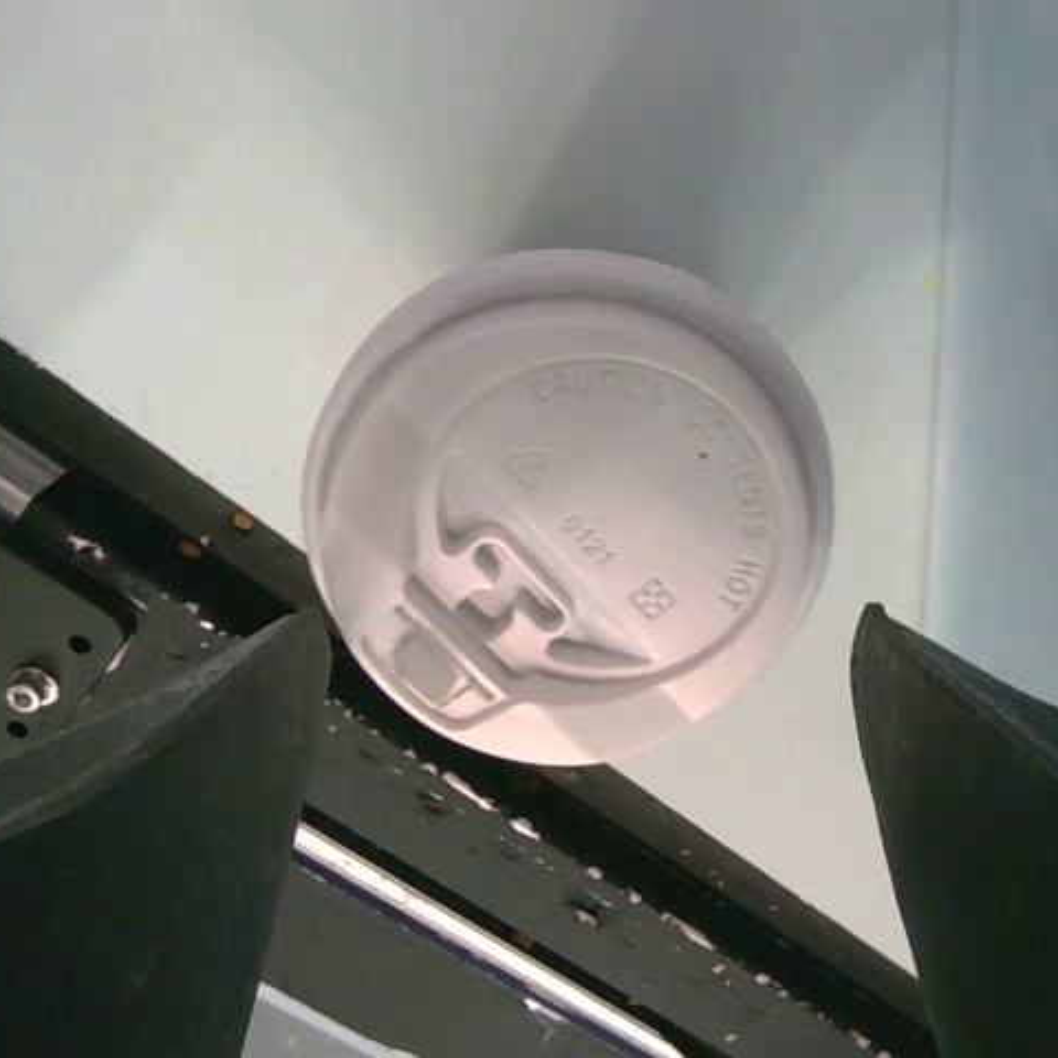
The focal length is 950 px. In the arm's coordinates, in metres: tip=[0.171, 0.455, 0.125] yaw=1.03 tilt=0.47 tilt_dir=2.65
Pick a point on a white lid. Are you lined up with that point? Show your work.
White lid: at (571, 494)
Where the gripper would land: (588, 609)
Offset right in the image ~ -0.003 m
Offset up in the image ~ 0.020 m
Image right, in the arm's axes = (cos(yaw), sin(yaw)) = (cos(1.03), sin(1.03)) = (0.515, 0.857)
Image up, in the arm's axes = (-sin(yaw), cos(yaw)) = (-0.857, 0.515)
Move = offset right * image right + offset up * image up = -0.003 * (0.515, 0.857) + 0.020 * (-0.857, 0.515) = (-0.019, 0.008) m
New position = tip + move = (0.171, 0.455) + (-0.019, 0.008) = (0.152, 0.463) m
Distance to move = sqrt((-0.019)**2 + 0.008**2) = 0.021 m
Lined up (within 0.02 m)? 0.021 >= 0.02, so no
